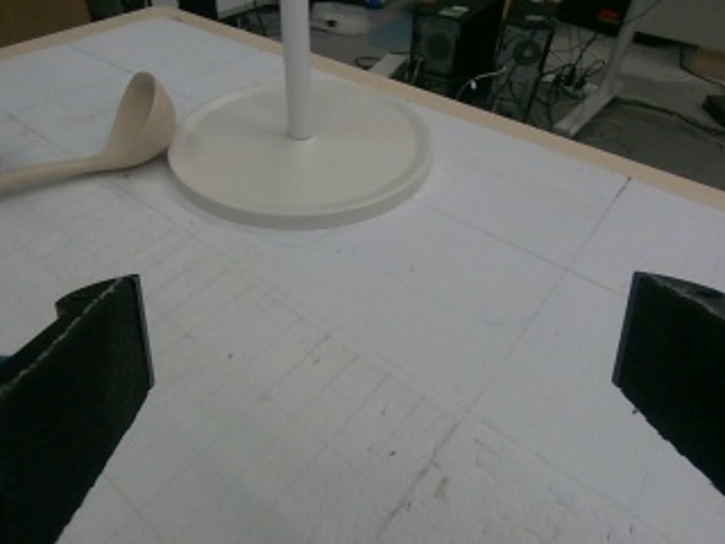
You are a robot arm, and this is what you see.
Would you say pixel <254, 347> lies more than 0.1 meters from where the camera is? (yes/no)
Yes.

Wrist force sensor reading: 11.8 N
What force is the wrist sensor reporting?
The wrist sensor is reporting a force of 11.8 N.

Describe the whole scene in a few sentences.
Two dark gripper jaws reach in from the left and right over a white, scuffed tabletop marked with faint lines. Toward the back of the table, a beige ladle lies beside a round white base with a pole rising from it. Beyond the table's light wooden edge, dark electronic equipment and tangled cables sit on the floor.

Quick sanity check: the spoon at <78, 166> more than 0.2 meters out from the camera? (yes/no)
Yes.

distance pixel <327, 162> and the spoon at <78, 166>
0.187 meters.

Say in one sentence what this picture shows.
A robot gripper's two dark jaws are held over a white tabletop with a beige ladle and a round white base with an upright pole on it.

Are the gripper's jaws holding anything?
No, they are empty.

